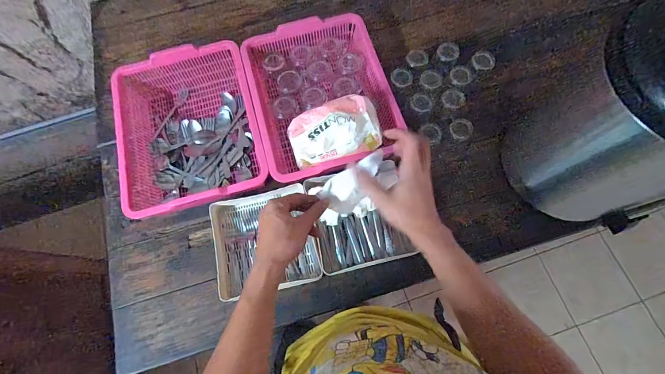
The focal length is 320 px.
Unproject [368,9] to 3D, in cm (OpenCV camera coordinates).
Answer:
(11.1, -55.0, 98.6)

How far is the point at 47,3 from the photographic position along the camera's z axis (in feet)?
3.290

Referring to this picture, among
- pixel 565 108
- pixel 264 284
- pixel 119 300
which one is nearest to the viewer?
pixel 264 284

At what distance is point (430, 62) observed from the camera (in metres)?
0.764

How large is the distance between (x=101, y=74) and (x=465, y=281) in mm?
1085

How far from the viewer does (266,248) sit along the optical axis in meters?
0.414

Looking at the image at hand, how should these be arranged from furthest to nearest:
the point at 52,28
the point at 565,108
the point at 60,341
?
the point at 52,28 → the point at 60,341 → the point at 565,108

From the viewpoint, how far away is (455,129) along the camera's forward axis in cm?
71.5

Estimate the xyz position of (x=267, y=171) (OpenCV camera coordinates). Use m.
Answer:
(-0.137, -0.032, 0.671)

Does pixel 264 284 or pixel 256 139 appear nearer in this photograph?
pixel 264 284

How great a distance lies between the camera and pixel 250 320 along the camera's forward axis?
1.231ft

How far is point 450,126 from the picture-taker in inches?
28.28

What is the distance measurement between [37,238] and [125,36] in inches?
48.85

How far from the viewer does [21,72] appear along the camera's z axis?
118.2 centimetres

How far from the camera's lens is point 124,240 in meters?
0.727

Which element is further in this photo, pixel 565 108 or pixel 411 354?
pixel 565 108

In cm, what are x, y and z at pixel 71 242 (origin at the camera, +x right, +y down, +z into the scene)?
(-137.0, 29.4, 164.9)

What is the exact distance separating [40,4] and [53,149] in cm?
79.6

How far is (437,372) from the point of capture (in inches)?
12.58

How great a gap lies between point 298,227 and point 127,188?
451mm

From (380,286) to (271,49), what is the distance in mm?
615

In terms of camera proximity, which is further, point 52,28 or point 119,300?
point 52,28

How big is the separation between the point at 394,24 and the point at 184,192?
29.15 inches
